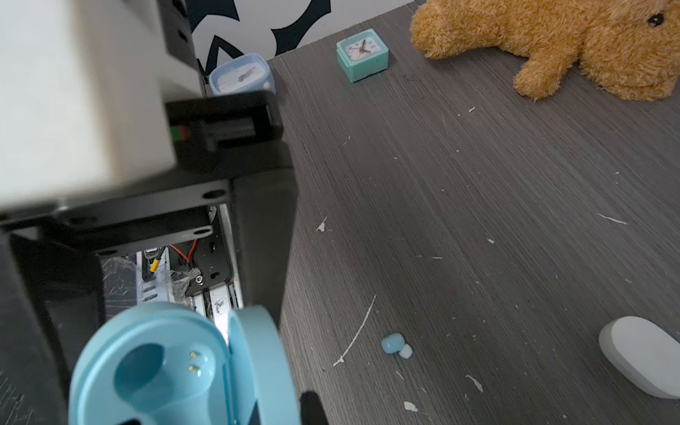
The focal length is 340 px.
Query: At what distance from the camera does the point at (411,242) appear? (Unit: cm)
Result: 38.3 cm
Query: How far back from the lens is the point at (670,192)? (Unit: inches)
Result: 15.5 in
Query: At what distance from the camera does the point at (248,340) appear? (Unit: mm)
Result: 76 mm
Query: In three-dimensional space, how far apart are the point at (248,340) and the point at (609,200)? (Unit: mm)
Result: 435 mm
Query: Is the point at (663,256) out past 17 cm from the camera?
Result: Yes
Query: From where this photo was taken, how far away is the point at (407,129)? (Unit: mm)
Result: 461 mm
